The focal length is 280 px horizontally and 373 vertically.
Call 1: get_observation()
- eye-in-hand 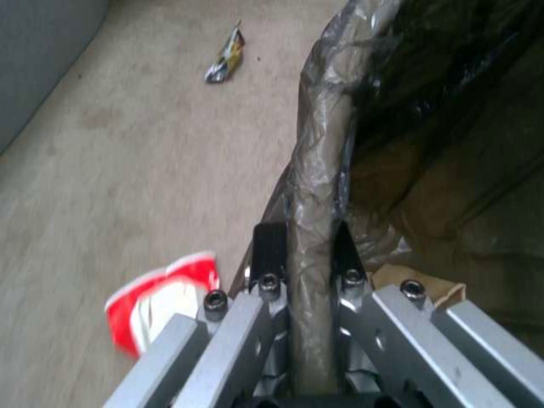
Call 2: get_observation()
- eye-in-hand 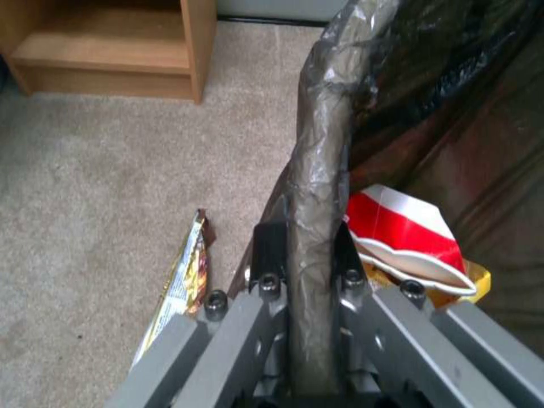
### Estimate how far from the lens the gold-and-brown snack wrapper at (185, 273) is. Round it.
41 centimetres

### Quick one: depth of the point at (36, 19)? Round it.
61 centimetres

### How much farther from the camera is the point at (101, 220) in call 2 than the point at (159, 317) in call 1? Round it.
9 centimetres

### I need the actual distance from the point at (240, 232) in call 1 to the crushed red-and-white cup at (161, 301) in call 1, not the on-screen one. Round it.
16 centimetres

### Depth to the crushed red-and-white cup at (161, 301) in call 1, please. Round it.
38 centimetres

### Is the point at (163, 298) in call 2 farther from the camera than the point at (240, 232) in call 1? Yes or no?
no

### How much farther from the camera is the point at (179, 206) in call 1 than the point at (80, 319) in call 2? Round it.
14 centimetres

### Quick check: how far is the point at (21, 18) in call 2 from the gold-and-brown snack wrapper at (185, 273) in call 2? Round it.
56 centimetres

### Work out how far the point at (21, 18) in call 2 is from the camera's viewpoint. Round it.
58 centimetres

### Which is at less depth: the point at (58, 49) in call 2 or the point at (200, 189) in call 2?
the point at (200, 189) in call 2

